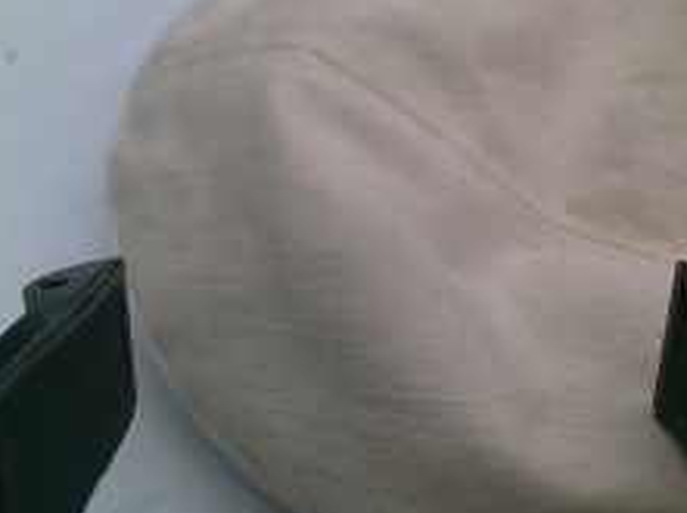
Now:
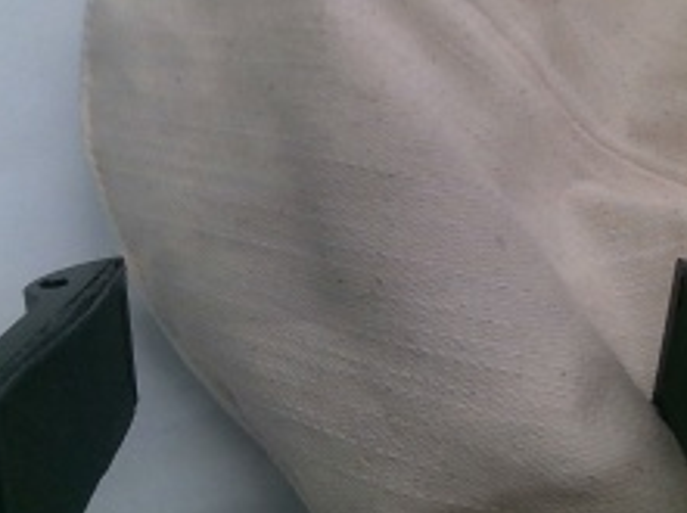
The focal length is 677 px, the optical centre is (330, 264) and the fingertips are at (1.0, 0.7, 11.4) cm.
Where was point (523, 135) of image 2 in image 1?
[468, 215]
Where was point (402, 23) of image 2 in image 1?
[347, 135]
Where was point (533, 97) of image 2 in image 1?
[472, 184]
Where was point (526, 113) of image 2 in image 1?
[468, 197]
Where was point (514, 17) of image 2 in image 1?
[448, 122]
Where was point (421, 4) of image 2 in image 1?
[361, 118]
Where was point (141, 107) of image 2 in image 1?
[157, 233]
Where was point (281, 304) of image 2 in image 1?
[285, 373]
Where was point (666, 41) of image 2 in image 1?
[588, 131]
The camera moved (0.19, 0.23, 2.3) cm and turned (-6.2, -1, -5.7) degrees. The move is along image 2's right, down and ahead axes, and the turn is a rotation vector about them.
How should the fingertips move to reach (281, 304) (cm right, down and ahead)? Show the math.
Same point in image 1: (285, 373)
Lens distortion: small
Corrected for the turn = (285, 373) rotated by (6.2, 1, 5.7) degrees = (290, 295)
Shift in x = 290 - 281 = 9 px, too small to triangulate
Estimated depth ~ 9.0 cm
Right of the camera = (x - centre x) * depth / focal length = (281 - 330) * 9.0 / 677 = -0.7 cm
Down from the camera = (y - centre y) * depth / focal length = (304 - 264) * 9.0 / 677 = 0.5 cm
From the fingertips = (right, down, depth) - fingertips = (-0.7, 0.5, 9.0) - (1.0, 0.7, 11.4) = (-1.7, -0.2, -2.4) cm
If I closed now, would that point be between the fingertips? yes
